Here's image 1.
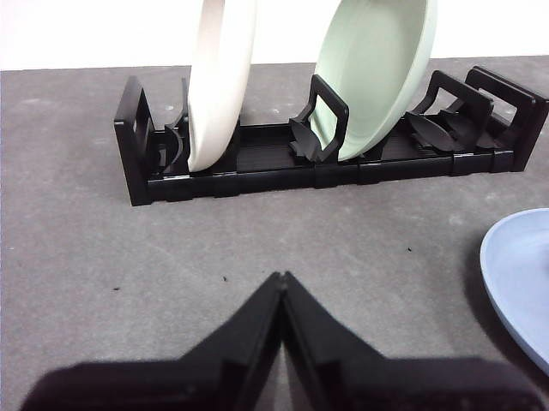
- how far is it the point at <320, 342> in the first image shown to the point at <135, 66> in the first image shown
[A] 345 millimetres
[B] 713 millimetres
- B
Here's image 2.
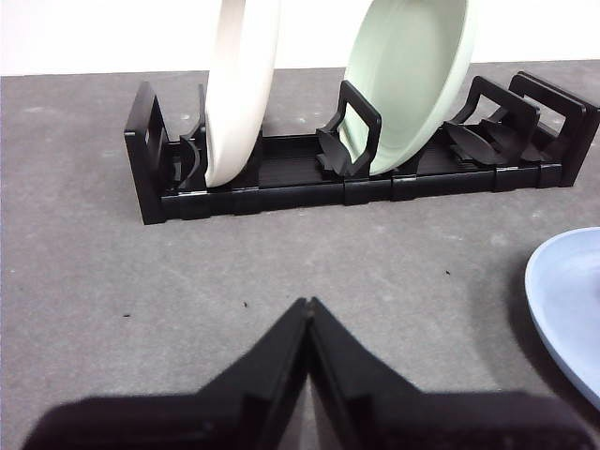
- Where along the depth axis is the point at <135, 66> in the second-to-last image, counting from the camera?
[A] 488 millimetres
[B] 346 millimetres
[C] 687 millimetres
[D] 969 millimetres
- C
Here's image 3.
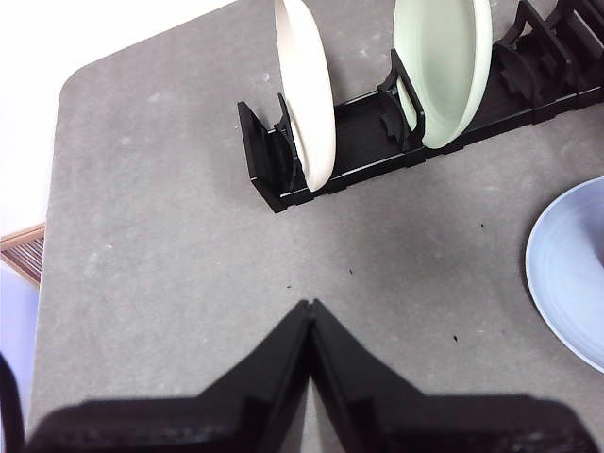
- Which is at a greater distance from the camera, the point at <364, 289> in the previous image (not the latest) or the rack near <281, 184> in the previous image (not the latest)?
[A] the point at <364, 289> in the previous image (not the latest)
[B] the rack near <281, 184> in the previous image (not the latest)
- B
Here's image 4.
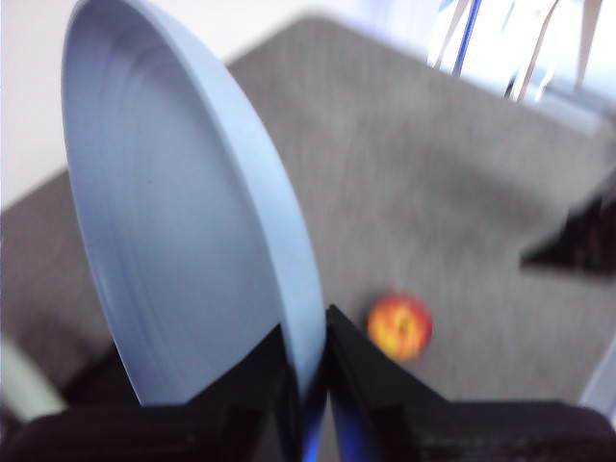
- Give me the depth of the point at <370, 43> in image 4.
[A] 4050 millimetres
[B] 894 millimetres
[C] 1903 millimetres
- B
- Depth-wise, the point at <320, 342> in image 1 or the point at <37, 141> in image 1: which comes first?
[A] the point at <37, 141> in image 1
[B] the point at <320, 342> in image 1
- B
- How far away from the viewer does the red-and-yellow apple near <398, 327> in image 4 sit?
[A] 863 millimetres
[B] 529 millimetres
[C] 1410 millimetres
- B
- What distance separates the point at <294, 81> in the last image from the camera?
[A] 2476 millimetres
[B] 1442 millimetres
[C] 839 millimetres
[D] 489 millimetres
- C
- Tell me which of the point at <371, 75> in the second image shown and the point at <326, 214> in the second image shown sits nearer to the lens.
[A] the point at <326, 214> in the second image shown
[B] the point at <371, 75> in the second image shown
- A
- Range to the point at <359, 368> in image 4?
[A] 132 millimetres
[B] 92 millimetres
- B
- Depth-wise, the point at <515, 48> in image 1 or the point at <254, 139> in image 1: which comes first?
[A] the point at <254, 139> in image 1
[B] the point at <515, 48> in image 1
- A
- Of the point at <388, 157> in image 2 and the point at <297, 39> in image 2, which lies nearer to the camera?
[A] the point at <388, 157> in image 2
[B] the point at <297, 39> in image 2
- A
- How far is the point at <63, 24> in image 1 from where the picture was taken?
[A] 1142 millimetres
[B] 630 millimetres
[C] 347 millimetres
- B
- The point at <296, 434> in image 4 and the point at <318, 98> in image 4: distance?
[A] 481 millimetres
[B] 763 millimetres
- B
